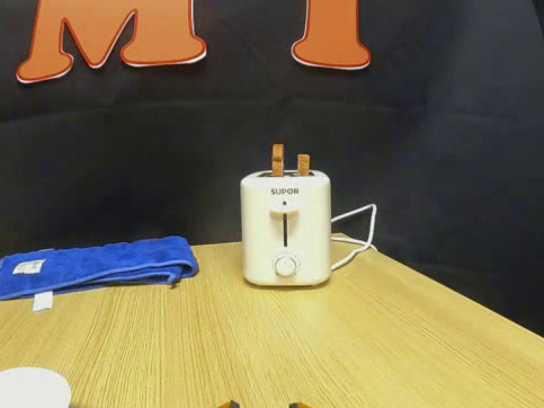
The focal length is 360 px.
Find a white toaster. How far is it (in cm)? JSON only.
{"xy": [284, 200], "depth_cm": 48.6}
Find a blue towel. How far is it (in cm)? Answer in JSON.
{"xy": [153, 259], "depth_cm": 58.3}
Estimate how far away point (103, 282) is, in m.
0.54
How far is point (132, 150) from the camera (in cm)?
65.9
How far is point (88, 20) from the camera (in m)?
0.52
